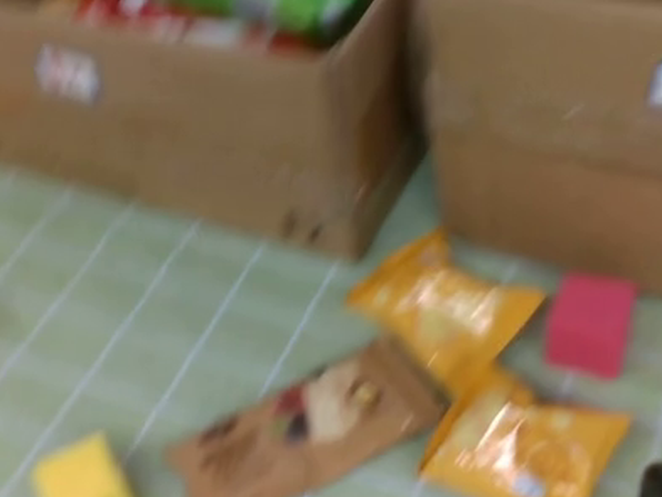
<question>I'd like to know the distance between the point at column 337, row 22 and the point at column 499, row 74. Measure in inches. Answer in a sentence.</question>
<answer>The actual distance between the point at column 337, row 22 and the point at column 499, row 74 is close to 7.0 in.</answer>
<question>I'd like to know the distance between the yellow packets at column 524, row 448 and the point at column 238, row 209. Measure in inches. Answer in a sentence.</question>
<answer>The actual distance between the yellow packets at column 524, row 448 and the point at column 238, row 209 is close to 8.9 in.</answer>
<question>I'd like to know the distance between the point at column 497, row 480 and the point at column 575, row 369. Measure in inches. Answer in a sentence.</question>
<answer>The actual distance between the point at column 497, row 480 and the point at column 575, row 369 is close to 3.7 in.</answer>
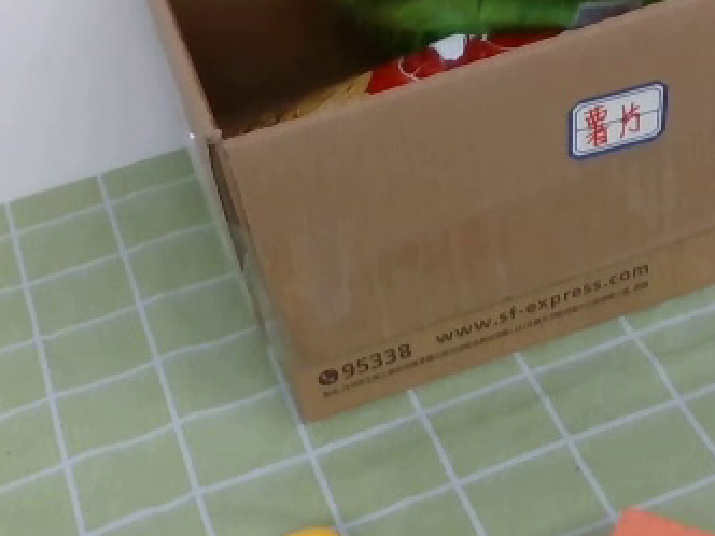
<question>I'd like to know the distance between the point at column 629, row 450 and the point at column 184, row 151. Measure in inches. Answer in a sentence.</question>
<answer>The actual distance between the point at column 629, row 450 and the point at column 184, row 151 is close to 12.1 in.</answer>
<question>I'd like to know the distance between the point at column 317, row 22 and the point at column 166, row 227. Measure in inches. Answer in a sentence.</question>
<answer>The actual distance between the point at column 317, row 22 and the point at column 166, row 227 is close to 5.0 in.</answer>
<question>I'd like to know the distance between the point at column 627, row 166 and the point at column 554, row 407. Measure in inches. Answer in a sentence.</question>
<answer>The actual distance between the point at column 627, row 166 and the point at column 554, row 407 is close to 4.2 in.</answer>
